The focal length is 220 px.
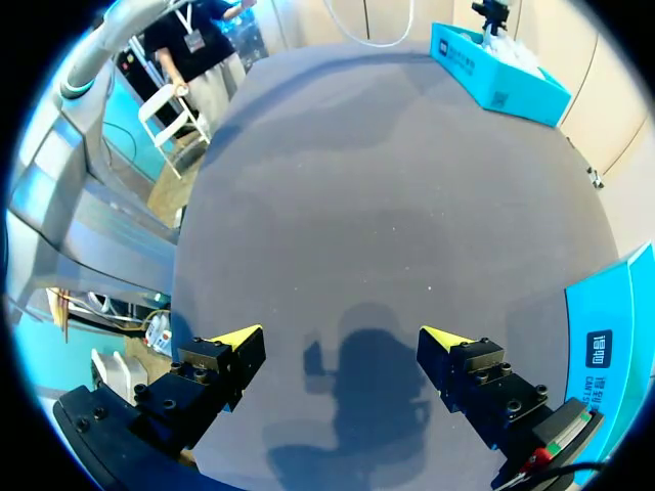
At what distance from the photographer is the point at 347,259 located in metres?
0.261

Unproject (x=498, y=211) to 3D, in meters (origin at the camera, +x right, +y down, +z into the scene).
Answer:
(0.232, -0.060, 0.253)

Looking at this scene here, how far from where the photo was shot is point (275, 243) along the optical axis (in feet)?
0.924

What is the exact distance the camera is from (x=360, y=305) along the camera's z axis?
242 mm

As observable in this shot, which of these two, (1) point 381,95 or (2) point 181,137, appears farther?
(2) point 181,137

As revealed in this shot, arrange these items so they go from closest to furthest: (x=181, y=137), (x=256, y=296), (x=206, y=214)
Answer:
(x=256, y=296)
(x=206, y=214)
(x=181, y=137)

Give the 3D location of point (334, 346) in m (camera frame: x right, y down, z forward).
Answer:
(-0.009, 0.108, 0.230)

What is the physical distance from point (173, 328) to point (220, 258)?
0.513ft

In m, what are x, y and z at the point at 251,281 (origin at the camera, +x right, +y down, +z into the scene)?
(-0.121, 0.040, 0.269)

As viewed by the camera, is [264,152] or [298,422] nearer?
[298,422]

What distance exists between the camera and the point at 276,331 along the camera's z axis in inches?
9.59

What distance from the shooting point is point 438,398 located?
191 millimetres

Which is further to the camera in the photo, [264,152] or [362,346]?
[264,152]

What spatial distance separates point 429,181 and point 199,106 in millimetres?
1306

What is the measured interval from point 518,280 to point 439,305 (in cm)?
12.8

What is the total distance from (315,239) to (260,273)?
0.087 metres

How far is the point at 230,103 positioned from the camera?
1.498 feet

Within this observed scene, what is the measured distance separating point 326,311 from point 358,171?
0.662 ft

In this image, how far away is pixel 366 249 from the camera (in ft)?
0.861

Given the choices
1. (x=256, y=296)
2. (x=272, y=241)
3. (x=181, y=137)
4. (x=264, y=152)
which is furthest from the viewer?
(x=181, y=137)

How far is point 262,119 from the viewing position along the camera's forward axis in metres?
0.390

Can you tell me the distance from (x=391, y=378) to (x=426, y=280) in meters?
0.122

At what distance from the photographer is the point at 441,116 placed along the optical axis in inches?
12.91
